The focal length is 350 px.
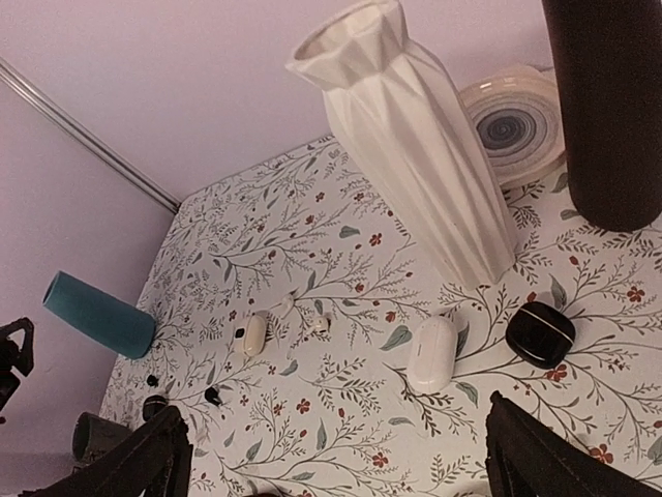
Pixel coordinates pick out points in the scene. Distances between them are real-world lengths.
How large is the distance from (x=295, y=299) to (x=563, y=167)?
34.0 cm

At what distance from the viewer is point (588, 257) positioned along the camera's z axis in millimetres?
246

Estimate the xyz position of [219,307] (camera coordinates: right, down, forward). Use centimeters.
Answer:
(-17.2, 9.2, 51.5)

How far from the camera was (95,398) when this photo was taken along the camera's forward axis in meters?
0.642

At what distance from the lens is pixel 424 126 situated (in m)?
0.169

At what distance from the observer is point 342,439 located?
29.4 centimetres

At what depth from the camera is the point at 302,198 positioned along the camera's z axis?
21.09 inches

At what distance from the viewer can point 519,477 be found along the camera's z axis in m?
0.075

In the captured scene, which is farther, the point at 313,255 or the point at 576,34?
the point at 313,255

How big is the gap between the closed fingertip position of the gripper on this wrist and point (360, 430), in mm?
228

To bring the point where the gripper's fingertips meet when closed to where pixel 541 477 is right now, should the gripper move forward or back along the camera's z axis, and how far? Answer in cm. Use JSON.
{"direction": "back", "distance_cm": 3.1}

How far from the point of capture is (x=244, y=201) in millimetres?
643

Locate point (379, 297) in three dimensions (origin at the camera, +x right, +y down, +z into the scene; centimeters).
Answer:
(4.8, 5.2, 35.7)

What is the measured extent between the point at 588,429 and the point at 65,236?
941mm

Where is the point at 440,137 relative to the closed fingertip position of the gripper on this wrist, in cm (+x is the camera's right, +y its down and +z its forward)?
(5.5, -11.0, 8.1)

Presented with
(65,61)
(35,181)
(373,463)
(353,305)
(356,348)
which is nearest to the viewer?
(373,463)

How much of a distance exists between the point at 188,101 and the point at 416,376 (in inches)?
23.20

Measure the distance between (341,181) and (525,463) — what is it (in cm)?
45.4

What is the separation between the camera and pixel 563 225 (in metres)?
0.274

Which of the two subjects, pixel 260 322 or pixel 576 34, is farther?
pixel 260 322

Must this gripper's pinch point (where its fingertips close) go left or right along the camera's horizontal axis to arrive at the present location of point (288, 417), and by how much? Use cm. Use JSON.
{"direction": "left", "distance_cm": 4.8}

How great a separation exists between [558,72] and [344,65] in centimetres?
14.6

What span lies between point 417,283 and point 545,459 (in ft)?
0.920

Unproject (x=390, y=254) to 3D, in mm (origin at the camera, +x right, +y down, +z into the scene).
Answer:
(63, 8, 379)

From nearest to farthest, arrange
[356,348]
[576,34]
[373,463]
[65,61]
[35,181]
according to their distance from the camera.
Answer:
[576,34] → [373,463] → [356,348] → [65,61] → [35,181]

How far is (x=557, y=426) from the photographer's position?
19.8cm

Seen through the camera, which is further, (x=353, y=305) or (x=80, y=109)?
(x=80, y=109)
